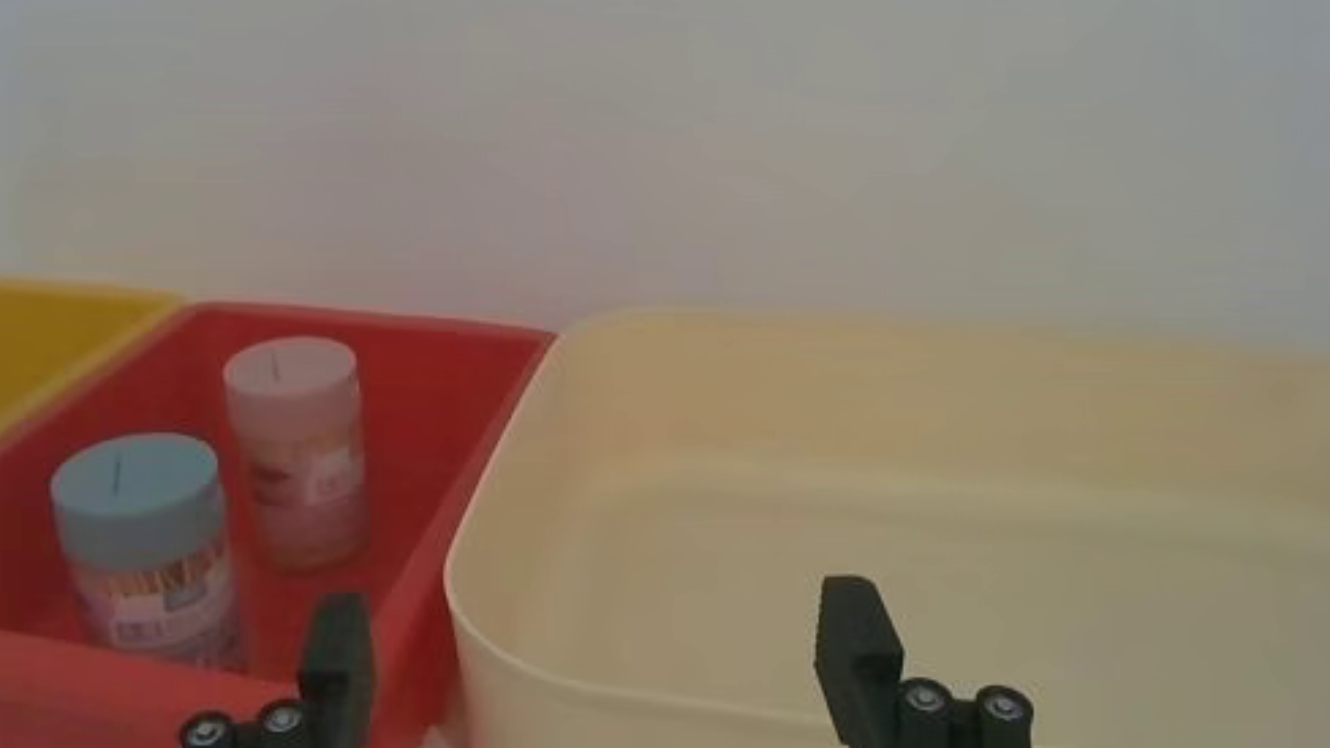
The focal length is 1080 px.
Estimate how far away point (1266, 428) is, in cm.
40.4
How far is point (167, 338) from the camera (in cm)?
44.5
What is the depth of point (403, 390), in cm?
46.0
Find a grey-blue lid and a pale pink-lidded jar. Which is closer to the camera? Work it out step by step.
Grey-blue lid: pixel (137, 499), depth ≈ 30.2 cm
Pale pink-lidded jar: pixel (292, 390), depth ≈ 36.2 cm
Comparison: 30.2 < 36.2
Closer: grey-blue lid
